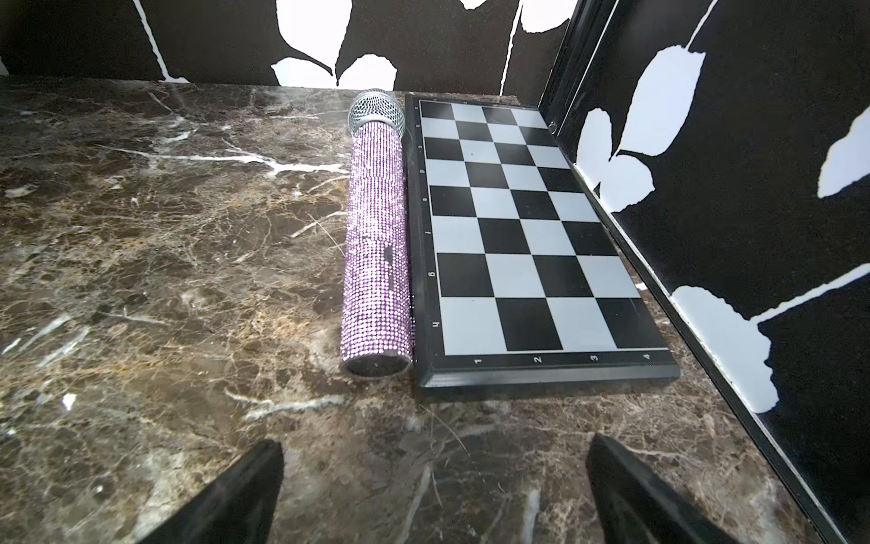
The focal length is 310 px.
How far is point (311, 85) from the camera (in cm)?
35.3
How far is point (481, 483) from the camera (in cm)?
14.7
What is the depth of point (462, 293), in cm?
17.5
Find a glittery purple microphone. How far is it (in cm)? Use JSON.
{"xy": [376, 312], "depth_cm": 15.5}
